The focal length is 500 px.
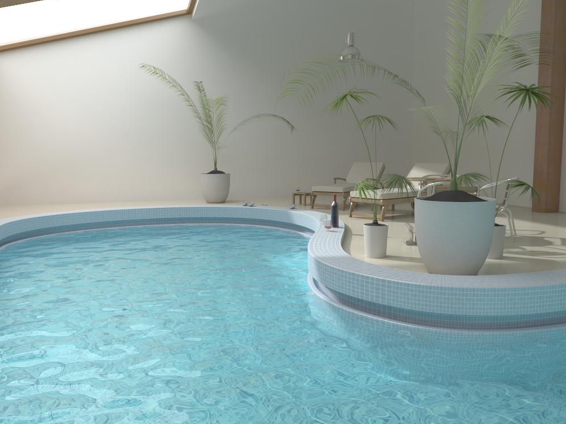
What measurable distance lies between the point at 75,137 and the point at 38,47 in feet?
6.62

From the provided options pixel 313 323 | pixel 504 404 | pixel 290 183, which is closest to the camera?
pixel 504 404

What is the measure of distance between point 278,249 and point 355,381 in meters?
4.10

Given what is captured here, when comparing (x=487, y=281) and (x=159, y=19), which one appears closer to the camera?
(x=487, y=281)

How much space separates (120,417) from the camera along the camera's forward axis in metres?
2.47

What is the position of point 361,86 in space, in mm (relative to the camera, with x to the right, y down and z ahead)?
(1999, -3181, 12723)

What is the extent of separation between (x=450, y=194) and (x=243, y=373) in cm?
233

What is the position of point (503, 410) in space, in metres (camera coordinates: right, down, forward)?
(1.10, 1.00, 2.51)

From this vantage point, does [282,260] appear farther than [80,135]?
No

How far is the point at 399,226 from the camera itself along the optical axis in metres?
7.13

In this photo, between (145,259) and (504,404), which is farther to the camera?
(145,259)

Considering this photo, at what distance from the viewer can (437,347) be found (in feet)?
11.0

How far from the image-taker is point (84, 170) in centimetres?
1119

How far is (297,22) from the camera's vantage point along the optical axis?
12113mm

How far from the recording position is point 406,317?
3856mm

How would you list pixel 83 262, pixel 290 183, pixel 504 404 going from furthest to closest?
1. pixel 290 183
2. pixel 83 262
3. pixel 504 404

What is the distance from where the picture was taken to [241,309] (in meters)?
4.18

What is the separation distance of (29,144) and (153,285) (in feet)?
24.7

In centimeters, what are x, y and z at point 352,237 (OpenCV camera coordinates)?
(86, 32, 621)

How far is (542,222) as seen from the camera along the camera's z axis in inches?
291

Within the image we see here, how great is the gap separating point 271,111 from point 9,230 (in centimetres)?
665

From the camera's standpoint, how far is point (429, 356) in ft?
10.4

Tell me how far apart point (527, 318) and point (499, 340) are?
17.0 inches
